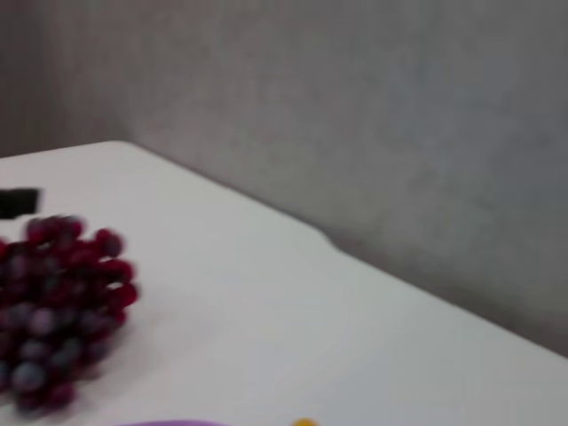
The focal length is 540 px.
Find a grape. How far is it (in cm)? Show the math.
Location: (56, 306)
Opposite edges: (69, 216), (69, 403)
Apparent size = 403 − 216 = 187 px
Real size ≈ 13.0 cm
Distance = focal length × real size / apparent size = 540 × 13.0 / 187 = 37.5 cm
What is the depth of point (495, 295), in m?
0.543
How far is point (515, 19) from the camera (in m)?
0.473
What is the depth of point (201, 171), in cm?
78.7
